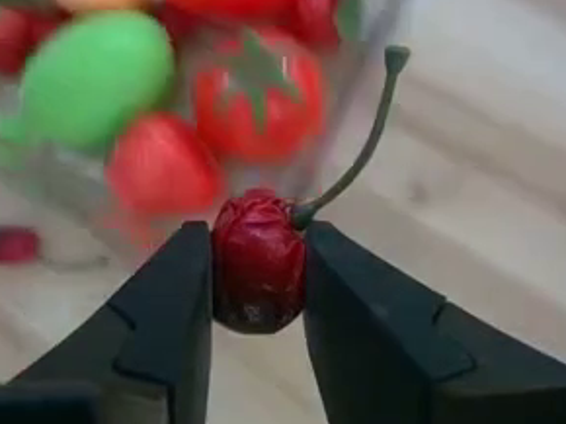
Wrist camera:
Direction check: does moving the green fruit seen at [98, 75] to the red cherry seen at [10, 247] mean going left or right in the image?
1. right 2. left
2

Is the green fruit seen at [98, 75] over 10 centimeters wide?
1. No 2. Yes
1

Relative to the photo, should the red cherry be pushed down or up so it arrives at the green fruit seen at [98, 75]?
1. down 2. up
2

